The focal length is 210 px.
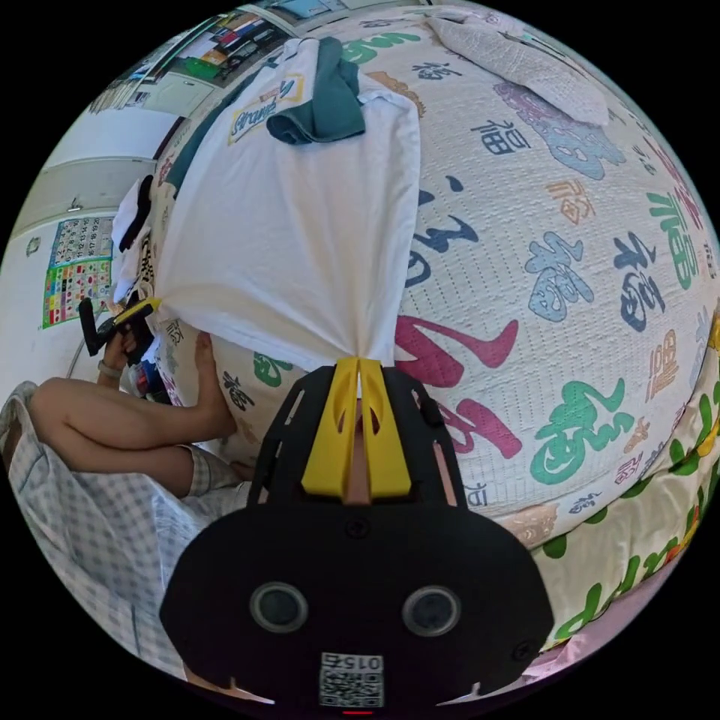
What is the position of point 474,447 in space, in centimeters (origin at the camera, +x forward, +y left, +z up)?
(18.5, -11.6, -8.3)

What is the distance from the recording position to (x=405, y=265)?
0.16 metres

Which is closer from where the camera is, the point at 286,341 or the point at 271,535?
the point at 271,535

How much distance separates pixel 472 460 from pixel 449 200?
24.4 cm

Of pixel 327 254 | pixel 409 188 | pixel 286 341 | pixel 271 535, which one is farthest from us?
pixel 286 341

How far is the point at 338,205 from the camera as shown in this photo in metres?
0.16

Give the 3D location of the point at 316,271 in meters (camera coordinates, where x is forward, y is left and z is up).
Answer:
(0.186, 0.041, 0.088)

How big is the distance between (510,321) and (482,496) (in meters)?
0.20

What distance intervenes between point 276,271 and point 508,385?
252 mm

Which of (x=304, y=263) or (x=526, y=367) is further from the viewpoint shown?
(x=304, y=263)

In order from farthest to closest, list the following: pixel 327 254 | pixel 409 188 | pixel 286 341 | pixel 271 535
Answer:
pixel 286 341, pixel 327 254, pixel 409 188, pixel 271 535

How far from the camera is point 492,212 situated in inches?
4.80

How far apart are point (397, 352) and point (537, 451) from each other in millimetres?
181

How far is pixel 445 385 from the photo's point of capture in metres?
0.18

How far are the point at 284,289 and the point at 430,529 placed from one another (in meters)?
0.22

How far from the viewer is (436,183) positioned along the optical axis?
129 mm

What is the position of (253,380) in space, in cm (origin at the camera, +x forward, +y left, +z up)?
(26.7, 14.3, -2.2)

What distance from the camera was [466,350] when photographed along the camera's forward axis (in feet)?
0.53

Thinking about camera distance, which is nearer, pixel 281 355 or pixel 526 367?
pixel 526 367

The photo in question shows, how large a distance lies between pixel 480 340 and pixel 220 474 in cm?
41.3

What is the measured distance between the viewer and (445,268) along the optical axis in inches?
5.89

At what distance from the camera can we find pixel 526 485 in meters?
0.17

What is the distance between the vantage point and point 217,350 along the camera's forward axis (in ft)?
0.96
